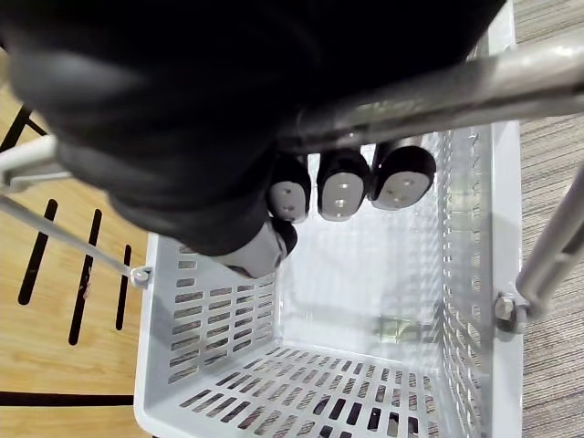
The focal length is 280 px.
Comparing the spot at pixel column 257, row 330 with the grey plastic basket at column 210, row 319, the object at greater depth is the spot at pixel column 257, row 330.
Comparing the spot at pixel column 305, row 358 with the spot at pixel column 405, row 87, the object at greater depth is the spot at pixel column 305, row 358.
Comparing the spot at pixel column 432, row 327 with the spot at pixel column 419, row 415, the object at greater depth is the spot at pixel column 432, row 327.
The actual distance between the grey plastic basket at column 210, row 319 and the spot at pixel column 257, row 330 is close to 0.085 m.
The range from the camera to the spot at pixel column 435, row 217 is 0.328 m.
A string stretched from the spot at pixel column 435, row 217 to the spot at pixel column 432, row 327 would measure 0.126 m.
